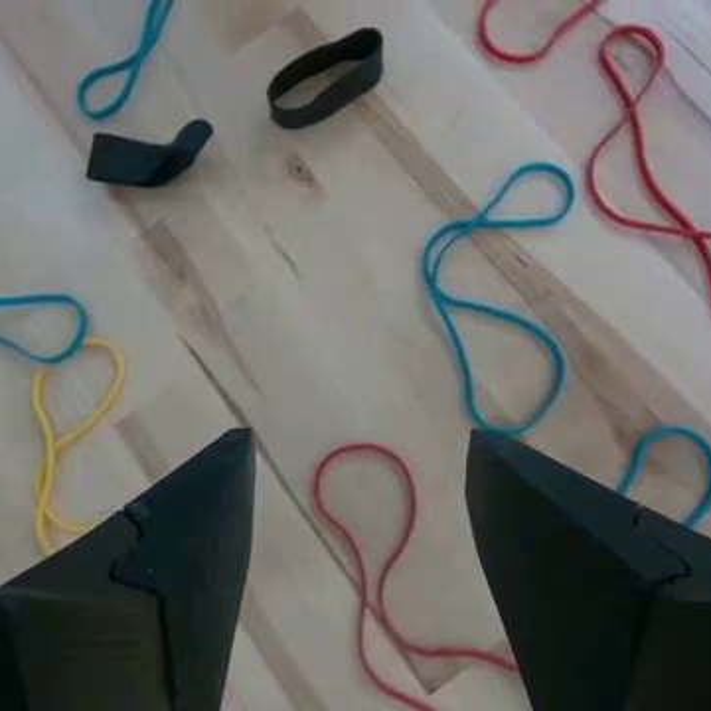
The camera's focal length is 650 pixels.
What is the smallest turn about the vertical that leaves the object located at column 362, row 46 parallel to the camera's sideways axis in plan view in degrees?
approximately 31 deg
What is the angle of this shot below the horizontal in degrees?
approximately 78 deg
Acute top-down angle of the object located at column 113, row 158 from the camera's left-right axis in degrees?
approximately 1 deg
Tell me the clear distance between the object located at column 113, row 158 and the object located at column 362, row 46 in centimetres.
approximately 2.6 cm
